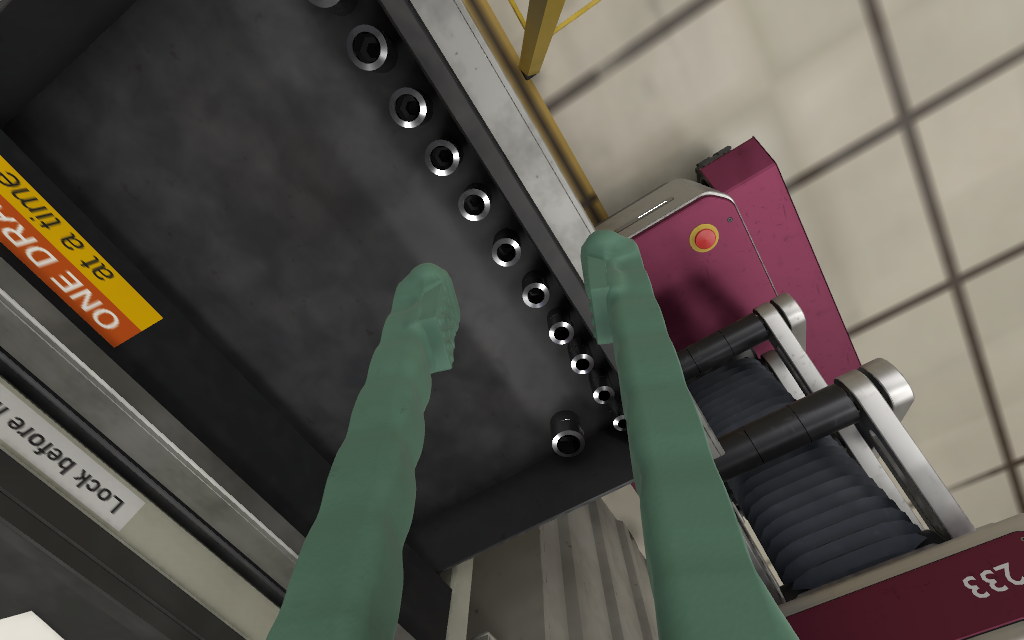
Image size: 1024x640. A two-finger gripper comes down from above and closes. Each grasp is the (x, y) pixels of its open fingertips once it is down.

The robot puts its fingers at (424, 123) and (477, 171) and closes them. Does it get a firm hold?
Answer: No

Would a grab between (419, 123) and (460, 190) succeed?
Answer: No

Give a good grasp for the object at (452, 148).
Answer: [[437, 185], [456, 121]]

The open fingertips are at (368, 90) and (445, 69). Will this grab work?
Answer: No

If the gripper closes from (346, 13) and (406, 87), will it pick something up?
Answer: No

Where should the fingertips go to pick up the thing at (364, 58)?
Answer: [[369, 85], [384, 16]]

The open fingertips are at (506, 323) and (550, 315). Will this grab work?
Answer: No

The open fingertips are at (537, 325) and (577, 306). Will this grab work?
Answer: Yes

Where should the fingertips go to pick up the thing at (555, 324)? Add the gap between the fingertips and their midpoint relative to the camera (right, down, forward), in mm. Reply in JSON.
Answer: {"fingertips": [[537, 324], [580, 315]], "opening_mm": 45, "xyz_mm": [48, 0, 505]}

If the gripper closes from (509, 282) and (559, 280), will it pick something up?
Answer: Yes

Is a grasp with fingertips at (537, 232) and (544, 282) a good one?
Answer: No

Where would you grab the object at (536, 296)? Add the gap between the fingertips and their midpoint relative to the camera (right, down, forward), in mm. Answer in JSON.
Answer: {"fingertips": [[511, 286], [558, 281]], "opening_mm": 47, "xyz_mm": [23, -35, 490]}

